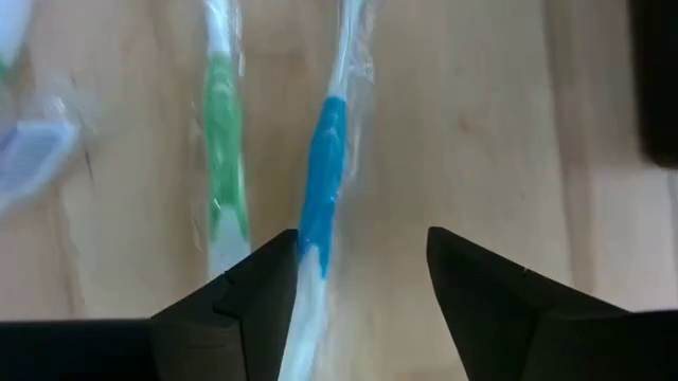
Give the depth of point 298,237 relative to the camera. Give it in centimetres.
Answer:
Estimated at 10.8 centimetres.
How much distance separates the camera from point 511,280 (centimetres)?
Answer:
Depth: 7.0 centimetres.
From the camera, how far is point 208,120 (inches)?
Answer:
Roughly 4.6 inches from the viewpoint.
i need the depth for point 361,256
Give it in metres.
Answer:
Around 0.126 metres.
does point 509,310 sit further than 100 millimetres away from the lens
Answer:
No
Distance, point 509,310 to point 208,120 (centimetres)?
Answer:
Close to 10.3 centimetres.
